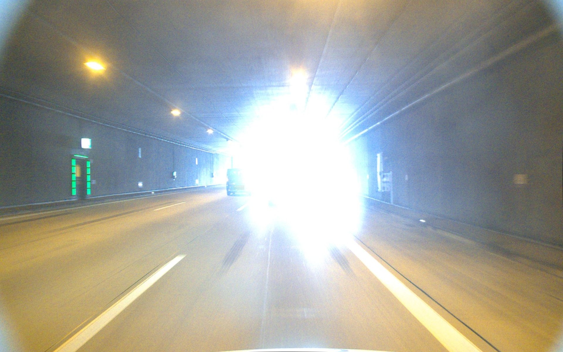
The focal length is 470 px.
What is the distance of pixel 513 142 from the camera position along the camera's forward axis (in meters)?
11.0

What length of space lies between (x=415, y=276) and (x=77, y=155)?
21645 mm

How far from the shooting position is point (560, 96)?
9118 mm

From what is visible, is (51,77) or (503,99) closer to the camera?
(503,99)

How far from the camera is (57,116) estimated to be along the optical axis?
2267 centimetres

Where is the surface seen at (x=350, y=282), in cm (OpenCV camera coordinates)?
(95, 154, 704)

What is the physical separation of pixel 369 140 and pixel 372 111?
564cm

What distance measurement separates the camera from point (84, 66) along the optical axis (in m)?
14.7

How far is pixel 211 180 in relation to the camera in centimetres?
6330

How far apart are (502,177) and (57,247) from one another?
408 inches

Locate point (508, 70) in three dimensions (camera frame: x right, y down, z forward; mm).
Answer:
(5221, -2297, 11107)

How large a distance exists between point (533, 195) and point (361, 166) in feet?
76.7

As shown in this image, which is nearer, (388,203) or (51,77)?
(51,77)

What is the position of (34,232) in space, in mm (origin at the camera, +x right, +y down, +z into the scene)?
(-6693, 1500, 12589)

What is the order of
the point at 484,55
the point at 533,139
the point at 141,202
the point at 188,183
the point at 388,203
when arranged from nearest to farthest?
the point at 533,139
the point at 484,55
the point at 388,203
the point at 141,202
the point at 188,183

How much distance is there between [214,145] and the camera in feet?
182

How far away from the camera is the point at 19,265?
7965 millimetres

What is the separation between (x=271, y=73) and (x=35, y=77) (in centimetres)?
841

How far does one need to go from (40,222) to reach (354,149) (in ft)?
84.9

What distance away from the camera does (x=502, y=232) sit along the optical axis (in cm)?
1164

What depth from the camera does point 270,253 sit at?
9.56m

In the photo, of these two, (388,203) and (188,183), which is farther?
(188,183)

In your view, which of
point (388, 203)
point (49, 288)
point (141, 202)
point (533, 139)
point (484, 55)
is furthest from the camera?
point (141, 202)
